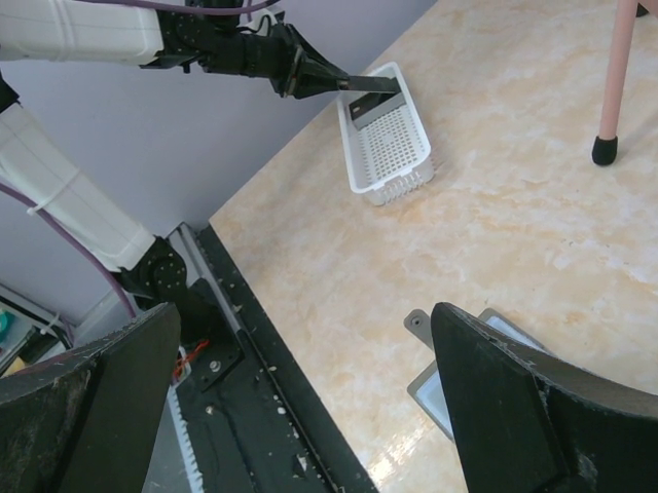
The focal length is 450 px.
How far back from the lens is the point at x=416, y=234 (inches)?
19.7 inches.
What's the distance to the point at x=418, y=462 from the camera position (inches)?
13.8 inches.
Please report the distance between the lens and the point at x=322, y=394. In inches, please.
17.3 inches.
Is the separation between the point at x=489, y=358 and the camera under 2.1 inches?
Nope.
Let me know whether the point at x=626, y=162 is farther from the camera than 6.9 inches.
Yep.
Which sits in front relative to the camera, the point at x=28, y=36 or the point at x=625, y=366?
The point at x=625, y=366.
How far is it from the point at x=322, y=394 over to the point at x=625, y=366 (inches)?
10.1 inches.
